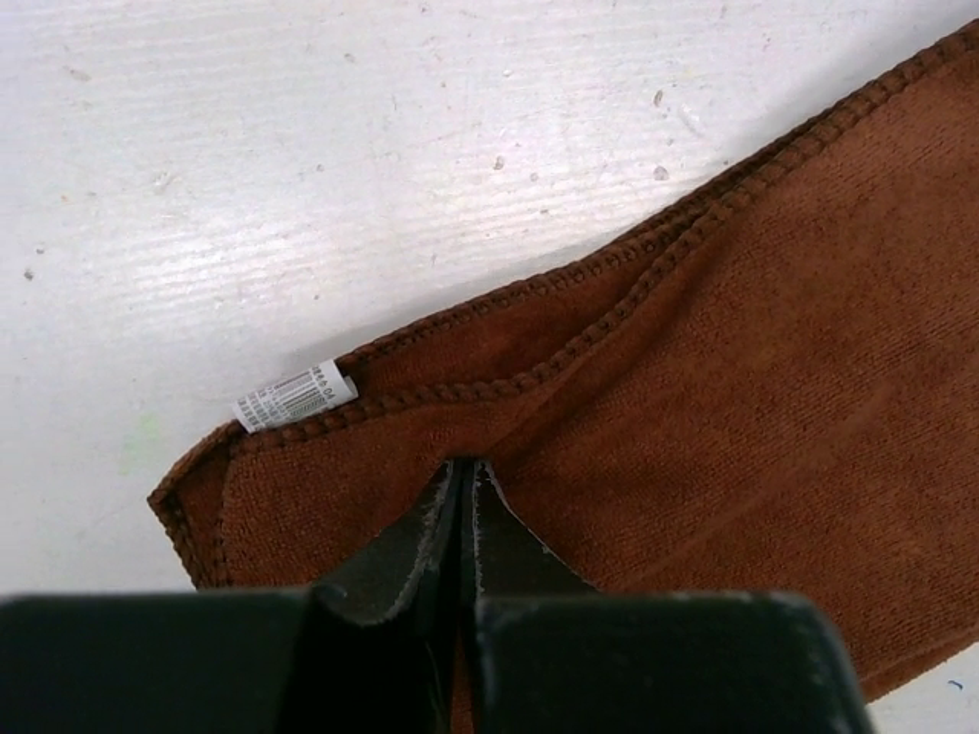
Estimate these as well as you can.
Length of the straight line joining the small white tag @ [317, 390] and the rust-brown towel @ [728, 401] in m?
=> 0.100 m.
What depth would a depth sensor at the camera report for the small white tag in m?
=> 0.137 m.
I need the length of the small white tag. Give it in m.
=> 0.026 m.
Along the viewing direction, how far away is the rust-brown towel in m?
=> 0.148 m.
